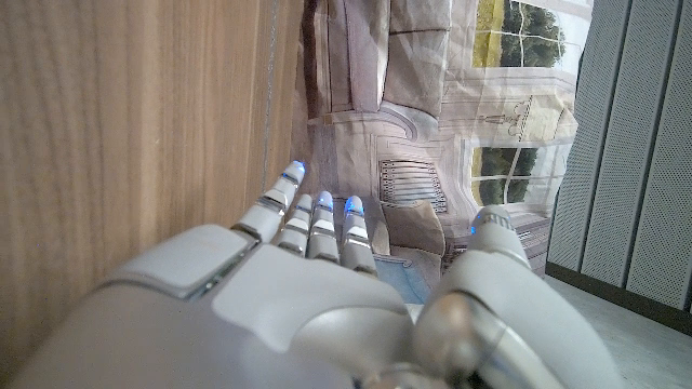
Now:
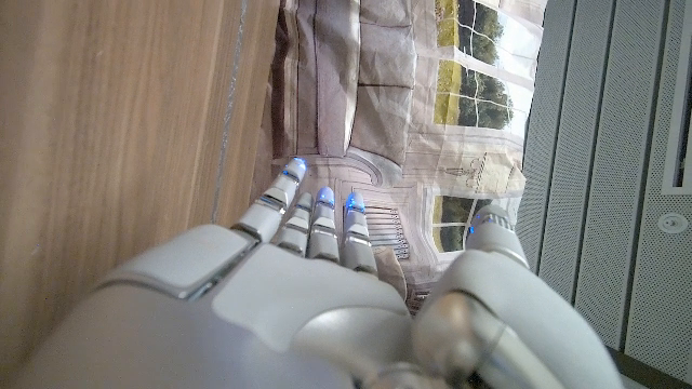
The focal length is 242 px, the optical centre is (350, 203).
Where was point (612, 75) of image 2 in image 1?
out of view
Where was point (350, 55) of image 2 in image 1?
[380, 2]
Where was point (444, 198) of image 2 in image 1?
[484, 149]
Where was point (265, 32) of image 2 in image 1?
out of view
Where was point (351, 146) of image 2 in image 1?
[385, 100]
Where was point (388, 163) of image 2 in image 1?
[423, 116]
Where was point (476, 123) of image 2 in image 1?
[521, 63]
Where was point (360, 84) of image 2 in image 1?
[392, 33]
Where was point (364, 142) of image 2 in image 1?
[398, 95]
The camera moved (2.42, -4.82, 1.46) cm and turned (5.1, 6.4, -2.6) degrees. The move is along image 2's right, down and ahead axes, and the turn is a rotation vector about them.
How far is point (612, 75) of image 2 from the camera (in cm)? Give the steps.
Same point in image 1: out of view, so can't triangulate
Estimated depth ≈ 123.2 cm
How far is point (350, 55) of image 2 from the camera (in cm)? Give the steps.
Same point in image 1: (380, 2)
Lens distortion: small, but non-square pixels can throw off triangulation
Estimated depth ≈ 62.5 cm
